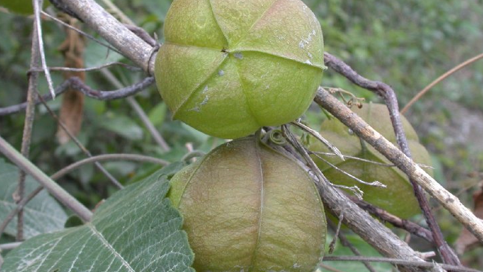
the dried brown stem @ 59,91 vs the inflated seed pod @ 238,55, which is further away -> the dried brown stem
How far off is the green leaf @ 116,268 from whoever took this picture, in cm? -> approximately 25.2 cm
